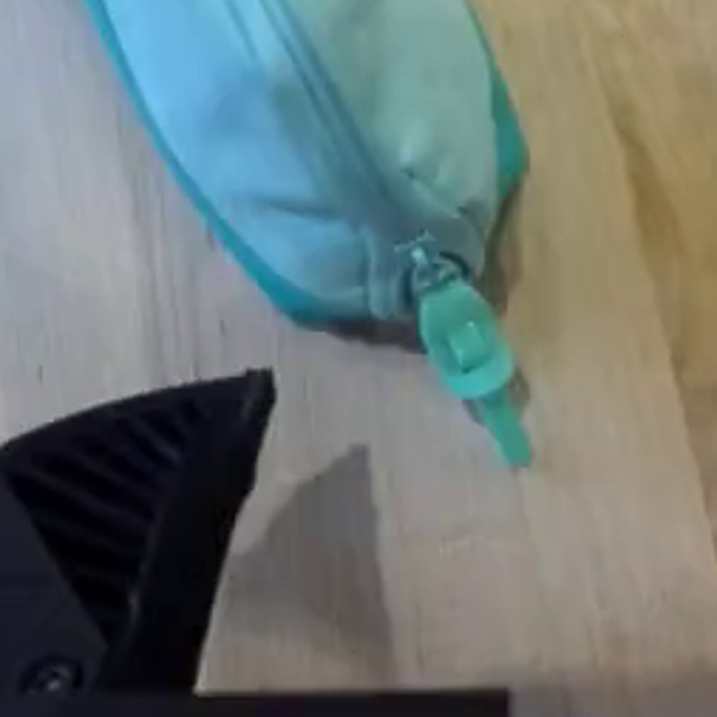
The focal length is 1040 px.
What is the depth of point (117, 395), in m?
0.279
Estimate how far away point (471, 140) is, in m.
0.237
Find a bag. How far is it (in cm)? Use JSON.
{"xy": [287, 41], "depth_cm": 19.8}
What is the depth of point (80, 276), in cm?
28.8
